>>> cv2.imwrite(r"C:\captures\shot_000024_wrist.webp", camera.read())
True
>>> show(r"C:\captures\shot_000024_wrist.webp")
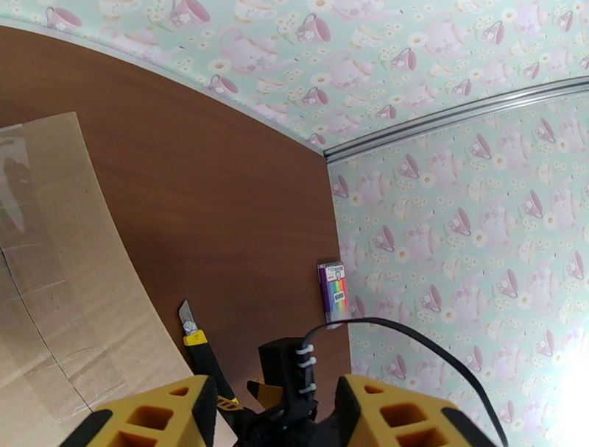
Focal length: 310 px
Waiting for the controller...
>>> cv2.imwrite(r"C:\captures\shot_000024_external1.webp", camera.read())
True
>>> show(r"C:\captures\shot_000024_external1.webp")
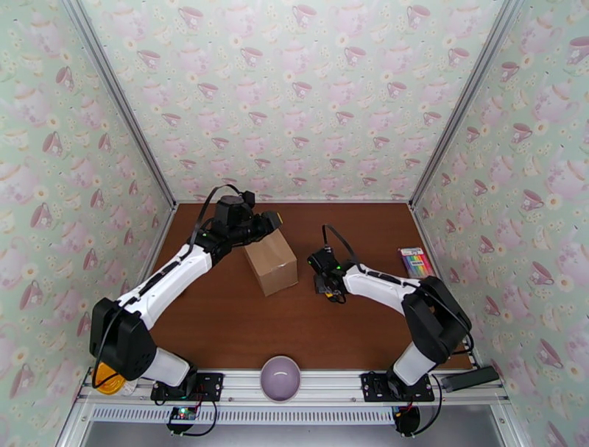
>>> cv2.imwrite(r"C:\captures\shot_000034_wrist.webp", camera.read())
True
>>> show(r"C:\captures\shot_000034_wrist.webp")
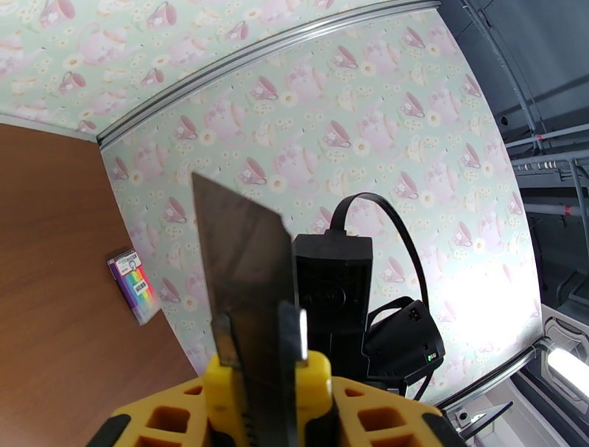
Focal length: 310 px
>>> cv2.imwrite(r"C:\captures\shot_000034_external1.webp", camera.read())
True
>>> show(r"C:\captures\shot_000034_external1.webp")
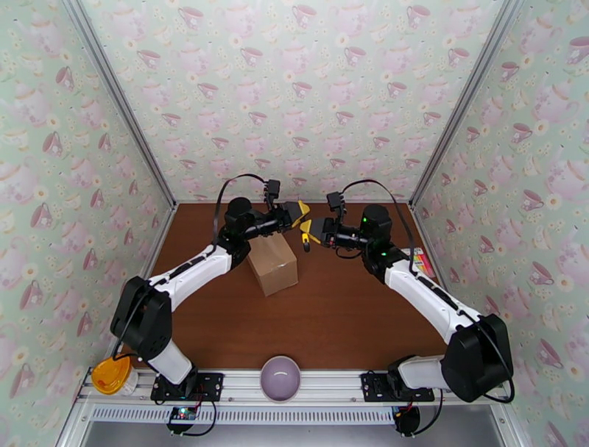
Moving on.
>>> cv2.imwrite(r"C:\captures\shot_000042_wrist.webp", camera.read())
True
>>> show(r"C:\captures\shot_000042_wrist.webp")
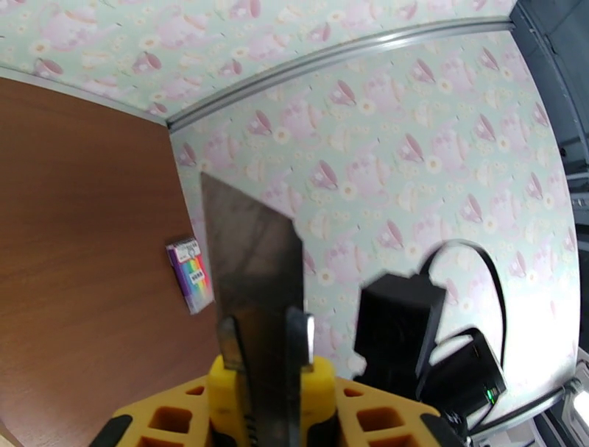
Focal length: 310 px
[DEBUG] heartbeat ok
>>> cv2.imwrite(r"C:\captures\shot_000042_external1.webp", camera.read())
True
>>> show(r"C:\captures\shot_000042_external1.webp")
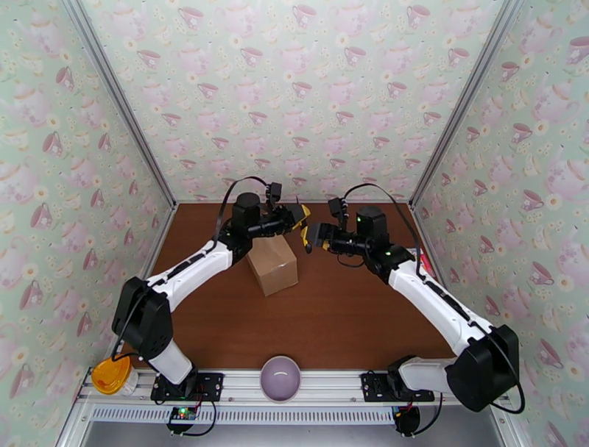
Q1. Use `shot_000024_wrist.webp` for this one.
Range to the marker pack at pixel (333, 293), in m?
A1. Approximately 0.637 metres.

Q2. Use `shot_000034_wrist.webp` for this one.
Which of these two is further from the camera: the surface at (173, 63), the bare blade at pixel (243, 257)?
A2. That would be the surface at (173, 63).

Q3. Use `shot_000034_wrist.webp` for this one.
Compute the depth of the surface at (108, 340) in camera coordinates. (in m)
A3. 0.422 metres.

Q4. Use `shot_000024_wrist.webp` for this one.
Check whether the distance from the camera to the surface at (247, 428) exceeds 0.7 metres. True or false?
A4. False

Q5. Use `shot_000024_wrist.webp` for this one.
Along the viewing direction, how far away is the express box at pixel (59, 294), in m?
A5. About 0.117 metres from the camera.

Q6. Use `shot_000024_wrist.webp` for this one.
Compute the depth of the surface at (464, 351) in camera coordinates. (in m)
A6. It's roughly 0.578 metres from the lens.

